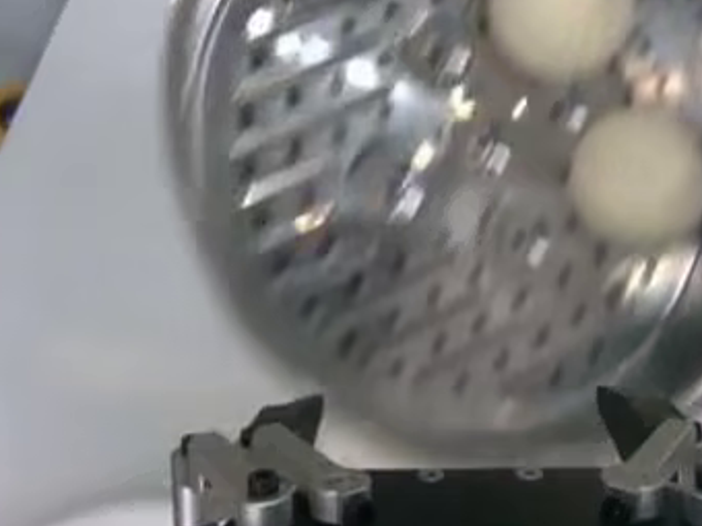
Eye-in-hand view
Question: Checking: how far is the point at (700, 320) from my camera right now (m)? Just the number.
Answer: 0.326

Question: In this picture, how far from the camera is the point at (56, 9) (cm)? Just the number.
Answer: 95.3

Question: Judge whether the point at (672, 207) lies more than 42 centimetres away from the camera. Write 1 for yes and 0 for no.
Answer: 0

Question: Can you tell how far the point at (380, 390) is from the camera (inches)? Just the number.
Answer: 12.9

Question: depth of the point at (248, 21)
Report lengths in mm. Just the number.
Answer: 324

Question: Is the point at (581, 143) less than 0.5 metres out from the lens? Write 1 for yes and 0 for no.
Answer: 1

